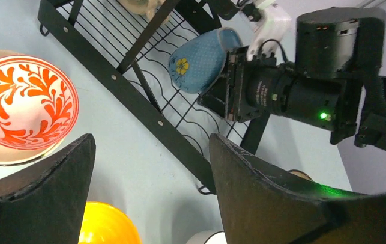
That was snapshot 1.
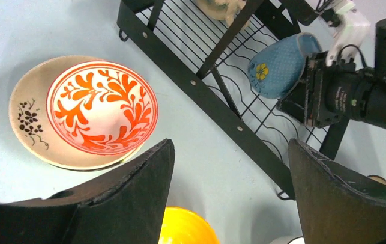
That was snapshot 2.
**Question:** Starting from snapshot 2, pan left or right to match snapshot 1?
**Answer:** Right.

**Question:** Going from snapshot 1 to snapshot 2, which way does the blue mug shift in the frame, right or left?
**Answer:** Right.

